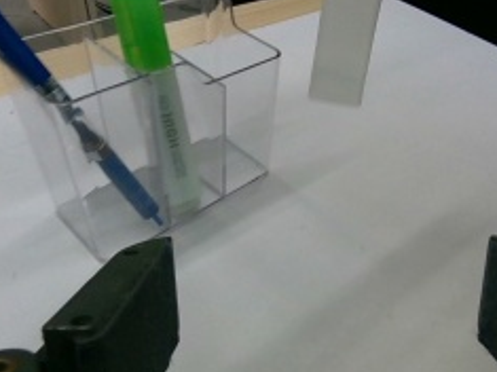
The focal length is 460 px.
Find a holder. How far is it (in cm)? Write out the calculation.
Location: (216, 85)
Opposite edges: (38, 160), (276, 65)
Size in pixels = √((276 - 38)² + (160 - 65)²) = 256 px
True size ≈ 13.2 cm
Distance from the camera = focal length × true size / size in pixels = 460 × 13.2 / 256 = 23.7 cm
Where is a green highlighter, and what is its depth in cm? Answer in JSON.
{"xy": [136, 7], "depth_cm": 22.6}
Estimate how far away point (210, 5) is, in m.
0.27
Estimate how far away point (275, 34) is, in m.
0.47
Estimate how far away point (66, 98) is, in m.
0.22
